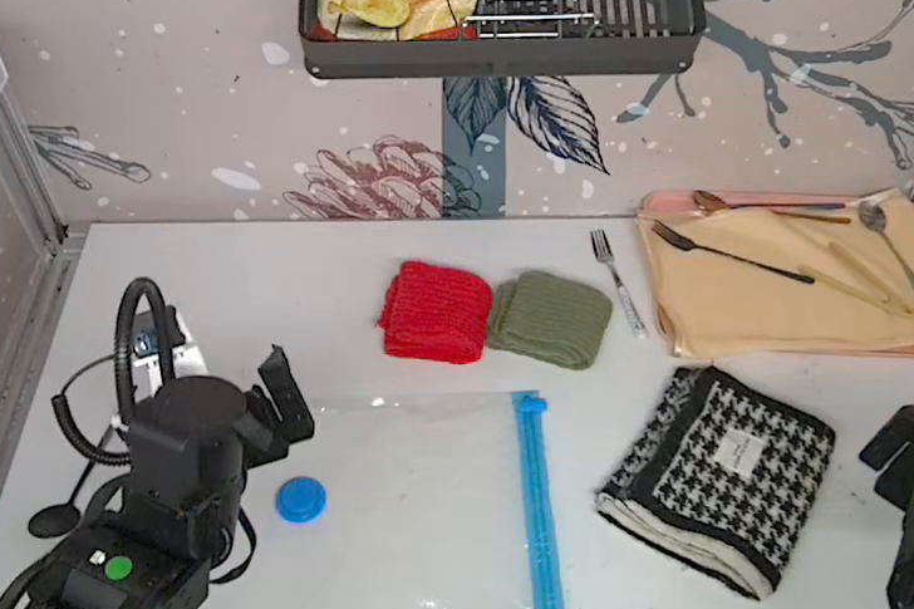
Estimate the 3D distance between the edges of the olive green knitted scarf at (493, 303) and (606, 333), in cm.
13.8
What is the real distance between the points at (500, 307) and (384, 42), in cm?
35.7
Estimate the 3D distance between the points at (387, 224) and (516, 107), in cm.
24.2
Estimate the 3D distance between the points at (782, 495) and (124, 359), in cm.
68.6
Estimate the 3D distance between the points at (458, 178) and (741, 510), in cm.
57.3
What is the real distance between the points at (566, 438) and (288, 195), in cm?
52.5
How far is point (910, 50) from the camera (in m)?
1.121
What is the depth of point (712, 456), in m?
0.968
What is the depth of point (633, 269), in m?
1.188
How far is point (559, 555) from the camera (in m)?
0.922
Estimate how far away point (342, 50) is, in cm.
91.6
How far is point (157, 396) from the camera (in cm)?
57.4
